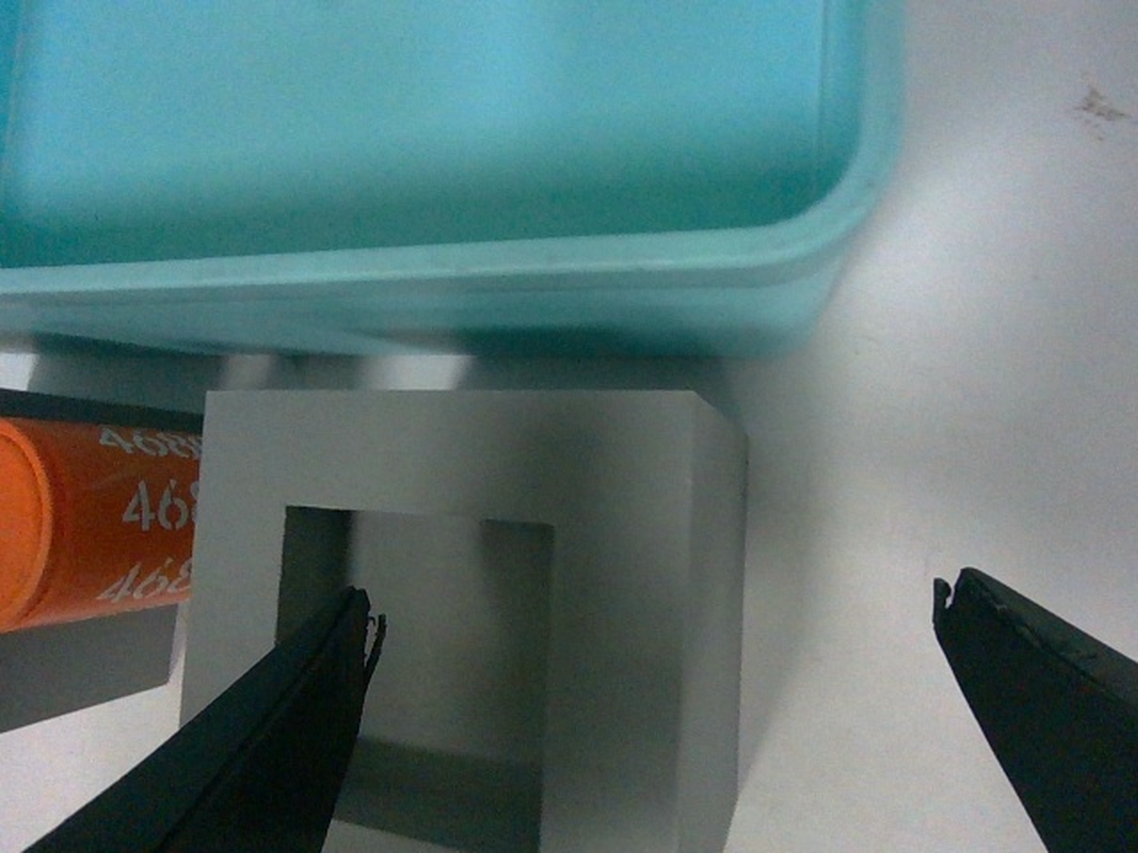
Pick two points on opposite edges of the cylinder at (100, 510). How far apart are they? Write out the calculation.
True span ~ 4.3 cm
Opposite edges: (100, 425), (100, 613)
Apparent span = 613 - 425 = 188 px
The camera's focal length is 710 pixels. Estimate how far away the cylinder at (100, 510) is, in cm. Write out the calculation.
Distance from the camera = focal length * true span / apparent span = 710 * 4.3 / 188 = 16.2 cm
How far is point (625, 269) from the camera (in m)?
0.09
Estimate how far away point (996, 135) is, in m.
0.17
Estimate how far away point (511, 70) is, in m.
0.21
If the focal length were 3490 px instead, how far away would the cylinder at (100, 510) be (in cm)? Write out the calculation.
Distance from the camera = focal length * true span / apparent span = 3490 * 4.3 / 188 = 79.8 cm
